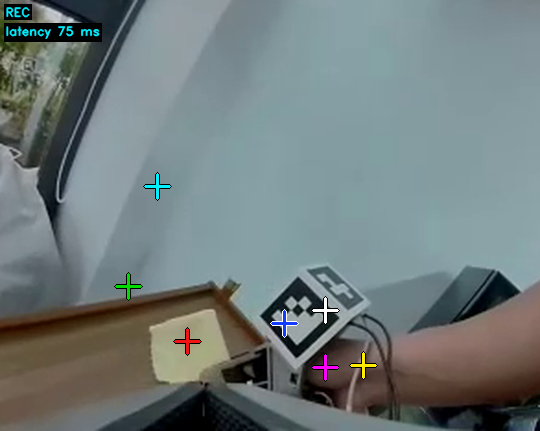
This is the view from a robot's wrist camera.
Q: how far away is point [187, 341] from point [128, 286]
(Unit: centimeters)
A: 32.7cm
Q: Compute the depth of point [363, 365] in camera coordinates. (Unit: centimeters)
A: 22.1cm
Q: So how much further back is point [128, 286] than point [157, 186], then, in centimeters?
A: 7.7cm
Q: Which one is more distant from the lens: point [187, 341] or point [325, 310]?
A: Point [187, 341]
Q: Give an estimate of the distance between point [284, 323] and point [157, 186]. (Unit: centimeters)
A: 34.9cm
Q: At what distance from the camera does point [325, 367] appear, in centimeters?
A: 22.5cm
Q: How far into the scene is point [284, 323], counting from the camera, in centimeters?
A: 23.4cm
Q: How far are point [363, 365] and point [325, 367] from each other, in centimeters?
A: 3.3cm
